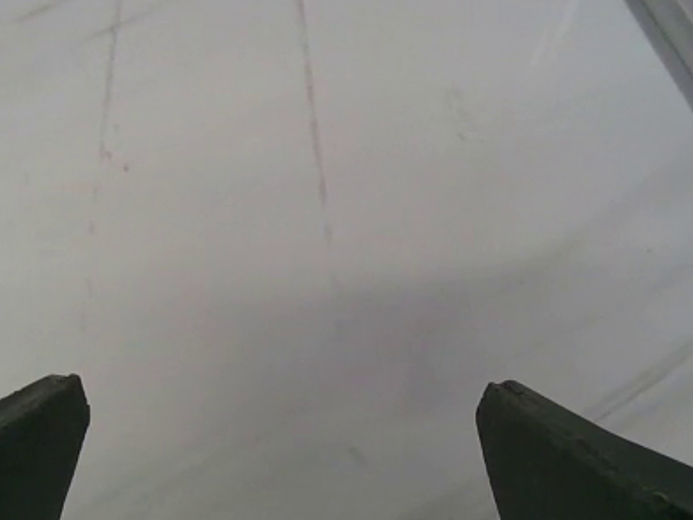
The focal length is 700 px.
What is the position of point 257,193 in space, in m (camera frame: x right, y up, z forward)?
(-0.036, 0.026, 0.276)

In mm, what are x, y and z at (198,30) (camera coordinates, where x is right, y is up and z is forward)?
(-71, 109, 334)

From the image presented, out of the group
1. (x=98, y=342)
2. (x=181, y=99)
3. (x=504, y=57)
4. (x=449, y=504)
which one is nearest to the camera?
(x=449, y=504)

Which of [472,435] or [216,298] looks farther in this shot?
[216,298]

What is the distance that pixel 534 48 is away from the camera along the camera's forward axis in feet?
1.12

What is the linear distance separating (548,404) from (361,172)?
0.573 ft

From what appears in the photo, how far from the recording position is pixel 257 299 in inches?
9.71

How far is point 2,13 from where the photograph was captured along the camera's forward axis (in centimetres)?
33.2

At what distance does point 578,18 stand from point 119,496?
12.04 inches

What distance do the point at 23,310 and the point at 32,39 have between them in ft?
0.50

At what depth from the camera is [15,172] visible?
27.4cm

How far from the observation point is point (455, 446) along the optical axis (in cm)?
21.9

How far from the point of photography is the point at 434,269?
260 mm

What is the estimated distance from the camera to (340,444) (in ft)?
0.71

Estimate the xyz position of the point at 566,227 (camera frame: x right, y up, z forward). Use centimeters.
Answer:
(8.5, 1.2, 27.7)

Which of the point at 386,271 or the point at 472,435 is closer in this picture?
the point at 472,435

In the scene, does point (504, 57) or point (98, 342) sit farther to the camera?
point (504, 57)

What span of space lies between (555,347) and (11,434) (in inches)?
7.38

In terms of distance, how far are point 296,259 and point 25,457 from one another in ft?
0.51

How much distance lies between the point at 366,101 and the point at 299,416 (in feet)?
0.50

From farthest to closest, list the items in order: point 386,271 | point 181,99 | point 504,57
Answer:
point 504,57, point 181,99, point 386,271

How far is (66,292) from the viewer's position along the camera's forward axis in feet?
0.79

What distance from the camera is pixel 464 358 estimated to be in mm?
239
